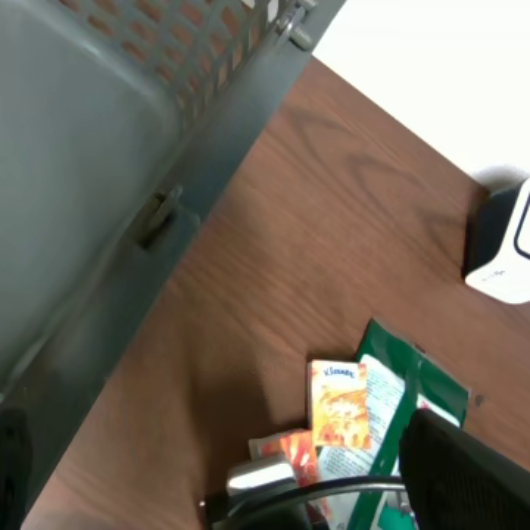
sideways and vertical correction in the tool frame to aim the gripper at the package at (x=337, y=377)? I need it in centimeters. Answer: 11.2 centimeters to the right, 20.6 centimeters down
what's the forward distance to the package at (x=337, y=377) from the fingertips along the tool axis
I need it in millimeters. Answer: Around 270 millimeters
